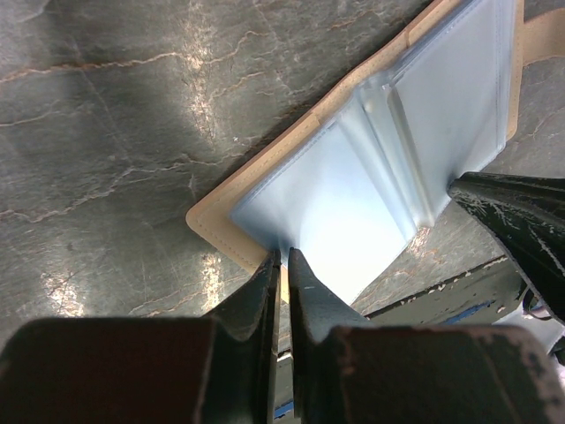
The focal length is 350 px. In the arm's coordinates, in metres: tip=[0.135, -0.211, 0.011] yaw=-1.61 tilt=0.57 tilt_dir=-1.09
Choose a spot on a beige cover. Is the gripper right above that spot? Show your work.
Beige cover: at (542, 34)
Going straight down, the gripper lands at: (277, 251)
Offset right in the picture ≈ 0.132 m
Offset up in the picture ≈ 0.079 m
Picture right, in the arm's axes = (cos(yaw), sin(yaw)) = (cos(-1.61), sin(-1.61)) = (-0.039, -0.999)
Picture up, in the arm's axes = (-sin(yaw), cos(yaw)) = (0.999, -0.039)
Move = offset right × picture right + offset up × picture up = 0.132 × (-0.039, -0.999) + 0.079 × (0.999, -0.039) = (0.074, -0.135) m
New position = tip + move = (0.135, -0.211) + (0.074, -0.135) = (0.209, -0.346) m
Length of the move = √(0.074² + (-0.135)²) = 0.154 m
Lined up (within 0.02 m)? 0.154 ≥ 0.02, so no
